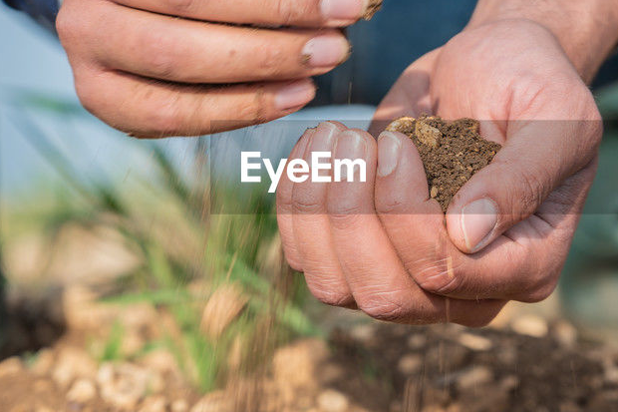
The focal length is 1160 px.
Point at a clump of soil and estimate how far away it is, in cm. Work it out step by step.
Location: (447, 152)
Edges: (400, 117), (473, 175)
Span in the image = sqrt((473 - 400)^2 + (175 - 117)^2) = 93 px
Real span ≈ 3.1 cm
Distance = focal length * real span / span in the image = 1160 * 3.1 / 93 = 38.7 cm
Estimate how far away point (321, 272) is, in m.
0.389
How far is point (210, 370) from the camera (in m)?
0.524
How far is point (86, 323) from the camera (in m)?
0.673
